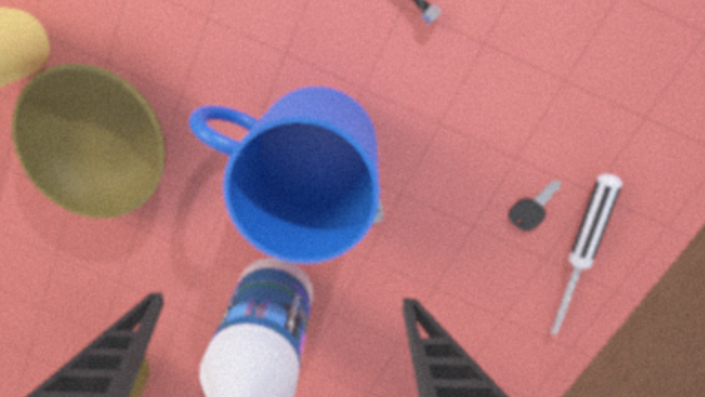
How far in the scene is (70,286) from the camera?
0.417m

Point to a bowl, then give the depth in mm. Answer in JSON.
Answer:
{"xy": [88, 141], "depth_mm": 363}

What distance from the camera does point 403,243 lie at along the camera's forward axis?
0.392m

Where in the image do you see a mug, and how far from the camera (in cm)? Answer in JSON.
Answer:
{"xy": [299, 173], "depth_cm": 36.9}

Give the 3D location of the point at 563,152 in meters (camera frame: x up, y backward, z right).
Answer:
(0.033, -0.362, 0.143)

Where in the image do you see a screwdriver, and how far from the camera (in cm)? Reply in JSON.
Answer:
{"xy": [589, 235], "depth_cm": 36.8}

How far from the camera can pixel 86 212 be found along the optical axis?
355 millimetres

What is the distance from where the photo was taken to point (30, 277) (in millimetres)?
415

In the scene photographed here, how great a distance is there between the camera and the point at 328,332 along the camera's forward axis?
0.425m

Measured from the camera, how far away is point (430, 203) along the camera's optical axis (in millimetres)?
379

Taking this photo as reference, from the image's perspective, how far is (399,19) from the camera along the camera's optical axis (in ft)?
1.086

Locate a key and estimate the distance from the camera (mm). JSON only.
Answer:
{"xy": [532, 208], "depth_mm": 374}

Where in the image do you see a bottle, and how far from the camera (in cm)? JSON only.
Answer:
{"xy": [255, 354], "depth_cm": 30.1}

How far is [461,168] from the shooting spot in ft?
1.208
